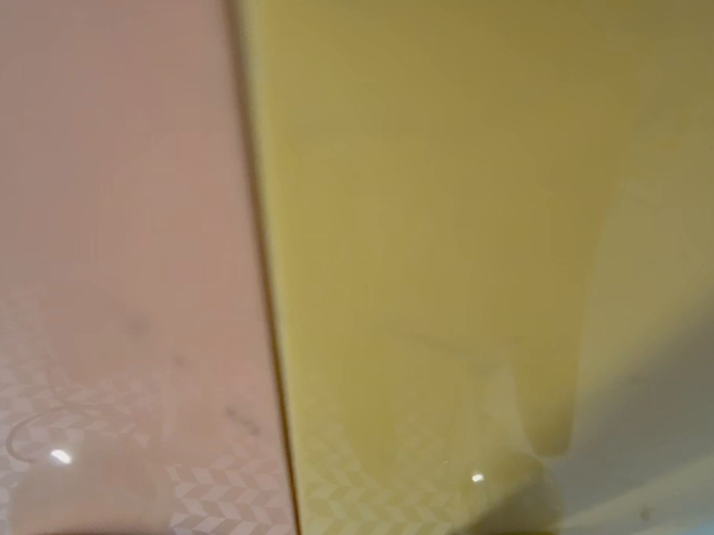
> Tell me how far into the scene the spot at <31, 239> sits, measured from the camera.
About 0.04 m.
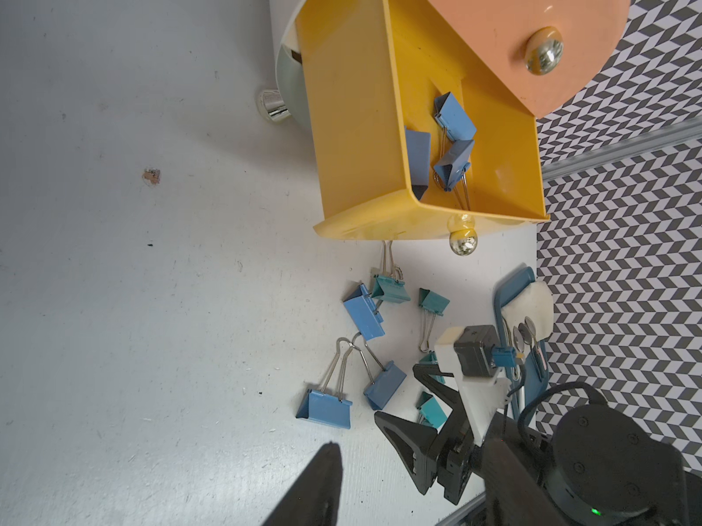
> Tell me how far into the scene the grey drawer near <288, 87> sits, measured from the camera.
About 0.22 m.
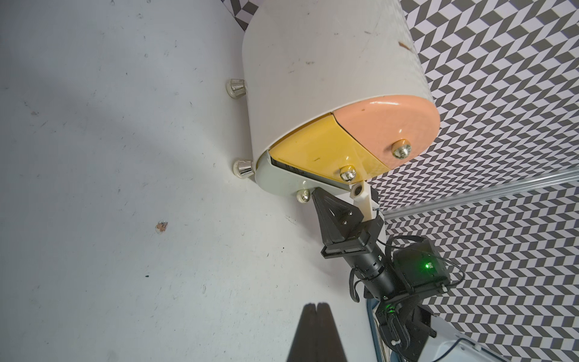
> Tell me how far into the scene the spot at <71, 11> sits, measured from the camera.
About 0.19 m.
